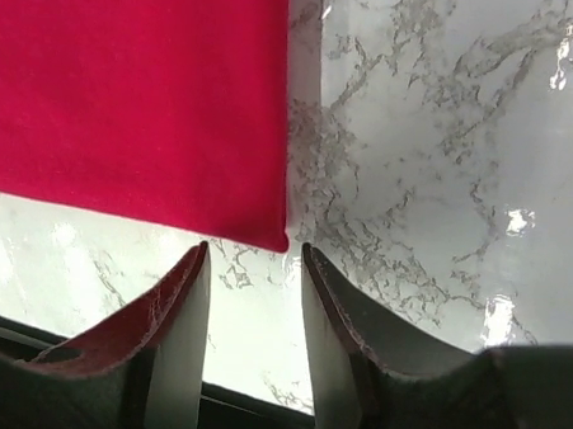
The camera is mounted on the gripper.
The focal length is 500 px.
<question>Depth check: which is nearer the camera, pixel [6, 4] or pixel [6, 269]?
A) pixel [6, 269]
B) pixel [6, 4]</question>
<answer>B) pixel [6, 4]</answer>
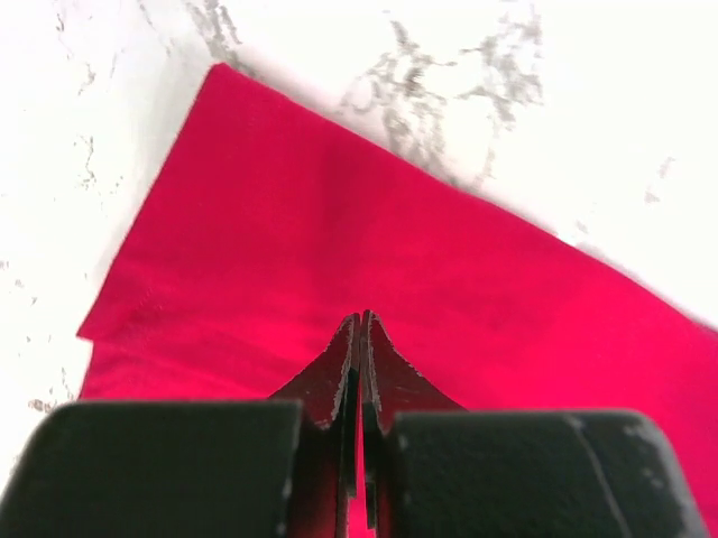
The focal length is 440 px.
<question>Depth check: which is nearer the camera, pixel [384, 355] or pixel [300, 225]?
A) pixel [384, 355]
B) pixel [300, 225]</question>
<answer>A) pixel [384, 355]</answer>
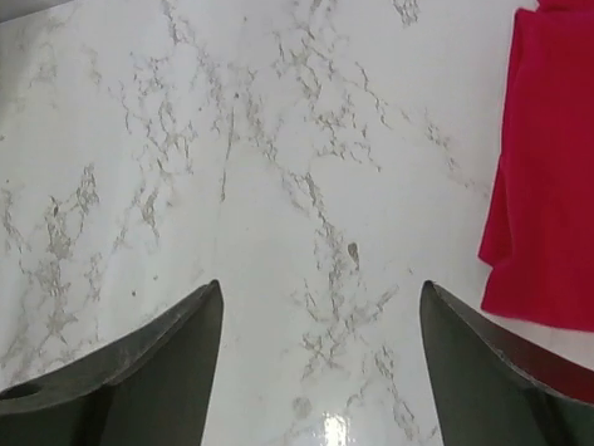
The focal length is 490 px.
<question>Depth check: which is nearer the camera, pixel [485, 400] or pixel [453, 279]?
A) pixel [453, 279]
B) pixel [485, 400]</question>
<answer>B) pixel [485, 400]</answer>
